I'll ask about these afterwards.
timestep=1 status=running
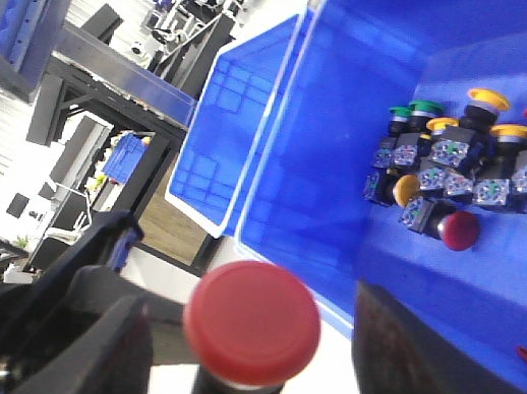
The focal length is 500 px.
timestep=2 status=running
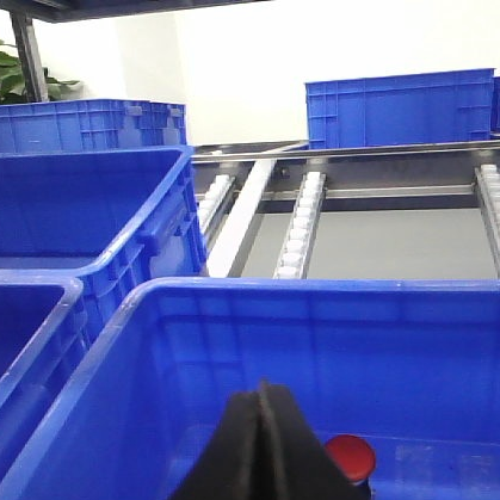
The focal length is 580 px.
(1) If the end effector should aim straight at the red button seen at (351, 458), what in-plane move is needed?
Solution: Right: 69 millimeters / down: 194 millimeters.
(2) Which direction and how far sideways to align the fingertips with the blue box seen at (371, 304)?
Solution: Right: 91 millimeters.
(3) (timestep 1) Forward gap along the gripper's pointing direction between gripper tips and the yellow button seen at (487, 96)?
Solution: 351 millimeters.
